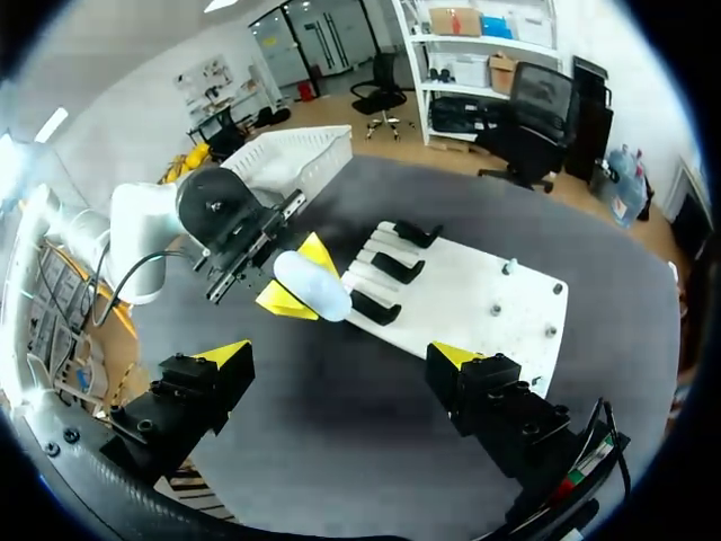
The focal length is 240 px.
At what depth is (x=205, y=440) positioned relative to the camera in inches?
8.92

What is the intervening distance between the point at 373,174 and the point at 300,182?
15.0cm

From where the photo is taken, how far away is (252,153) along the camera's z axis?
2.021 ft

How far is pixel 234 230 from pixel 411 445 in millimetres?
275

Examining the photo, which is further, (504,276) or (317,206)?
(317,206)

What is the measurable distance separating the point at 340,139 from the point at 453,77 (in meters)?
1.59

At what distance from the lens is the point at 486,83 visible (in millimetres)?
1085

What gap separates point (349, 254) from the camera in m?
0.35

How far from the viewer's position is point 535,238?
0.896 ft

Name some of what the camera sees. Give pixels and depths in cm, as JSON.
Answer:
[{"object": "case", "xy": [312, 285], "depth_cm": 13.6}]

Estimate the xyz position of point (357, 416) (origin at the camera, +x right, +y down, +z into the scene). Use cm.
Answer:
(1.1, 16.5, 21.8)

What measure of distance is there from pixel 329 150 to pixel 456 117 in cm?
167.3

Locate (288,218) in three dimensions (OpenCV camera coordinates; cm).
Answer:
(-5.7, -4.4, 22.9)

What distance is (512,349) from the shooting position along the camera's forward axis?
20.2 centimetres

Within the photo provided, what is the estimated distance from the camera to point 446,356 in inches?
3.44

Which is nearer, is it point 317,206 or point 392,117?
point 317,206

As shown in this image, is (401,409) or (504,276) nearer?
(401,409)

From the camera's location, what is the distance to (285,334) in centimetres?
30.2
